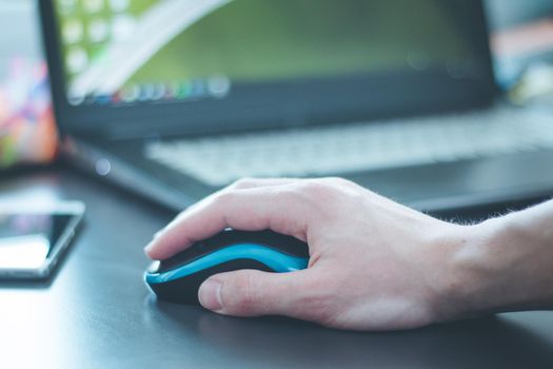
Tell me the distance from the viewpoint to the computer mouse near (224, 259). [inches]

Roughly 20.8 in.

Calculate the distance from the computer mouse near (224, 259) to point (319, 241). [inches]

Roughly 2.1 in.

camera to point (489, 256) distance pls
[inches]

Roughly 20.2 in.

